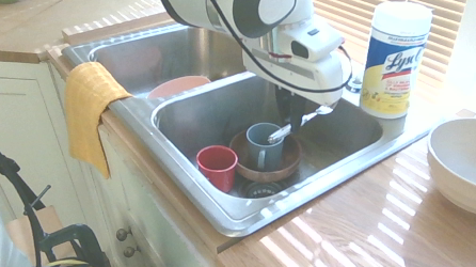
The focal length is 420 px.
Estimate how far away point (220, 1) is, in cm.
50.7
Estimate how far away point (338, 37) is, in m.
0.600
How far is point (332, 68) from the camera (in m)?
0.602
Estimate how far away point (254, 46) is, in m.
0.696
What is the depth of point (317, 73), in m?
0.599
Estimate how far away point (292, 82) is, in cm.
66.5
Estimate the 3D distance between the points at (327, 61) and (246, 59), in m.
0.181
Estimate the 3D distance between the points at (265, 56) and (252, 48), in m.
0.032
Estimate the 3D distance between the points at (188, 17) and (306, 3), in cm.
16.7
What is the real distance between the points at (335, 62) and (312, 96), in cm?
6.6
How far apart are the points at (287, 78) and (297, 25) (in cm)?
9.9
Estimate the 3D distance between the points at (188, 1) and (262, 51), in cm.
18.1
